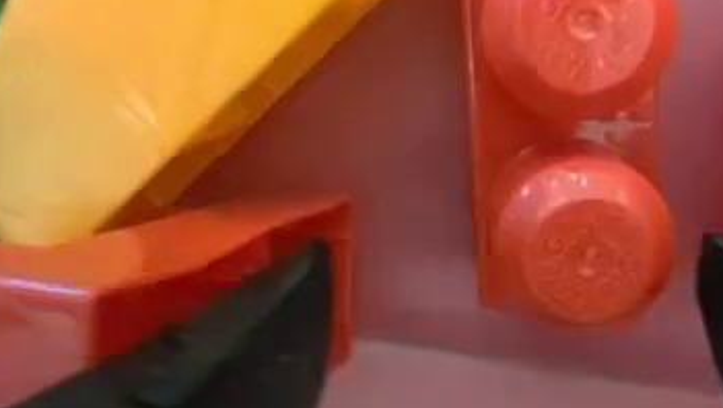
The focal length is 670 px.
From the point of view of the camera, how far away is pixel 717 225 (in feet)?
0.409

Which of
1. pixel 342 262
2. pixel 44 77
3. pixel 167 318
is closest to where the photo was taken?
pixel 167 318

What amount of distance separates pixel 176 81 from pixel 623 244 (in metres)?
0.067

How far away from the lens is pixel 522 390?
14.0cm

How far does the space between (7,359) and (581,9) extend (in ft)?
0.254

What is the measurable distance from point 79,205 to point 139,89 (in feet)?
0.066

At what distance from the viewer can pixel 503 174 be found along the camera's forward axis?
0.100m

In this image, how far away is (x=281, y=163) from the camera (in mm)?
136

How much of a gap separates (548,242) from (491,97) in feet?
0.078

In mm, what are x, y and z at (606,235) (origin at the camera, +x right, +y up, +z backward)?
(34, -4, -88)

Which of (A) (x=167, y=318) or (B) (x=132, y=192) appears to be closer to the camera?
(A) (x=167, y=318)

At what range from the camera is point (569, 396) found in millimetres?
139

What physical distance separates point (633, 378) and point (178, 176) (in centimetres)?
9.8

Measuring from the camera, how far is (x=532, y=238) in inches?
3.56

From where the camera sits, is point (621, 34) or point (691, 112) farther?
point (691, 112)

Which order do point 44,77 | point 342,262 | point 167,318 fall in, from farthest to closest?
point 342,262 → point 44,77 → point 167,318

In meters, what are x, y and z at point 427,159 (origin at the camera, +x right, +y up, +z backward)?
(0.013, 0.009, -0.131)

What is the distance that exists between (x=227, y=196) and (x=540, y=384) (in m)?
0.075

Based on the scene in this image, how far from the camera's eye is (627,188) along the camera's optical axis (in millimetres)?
88

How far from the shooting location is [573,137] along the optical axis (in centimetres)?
9.7

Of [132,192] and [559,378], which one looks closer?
[132,192]

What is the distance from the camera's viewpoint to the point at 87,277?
78mm

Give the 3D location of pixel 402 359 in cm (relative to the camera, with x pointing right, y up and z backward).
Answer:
(0.9, -3.2, -14.3)
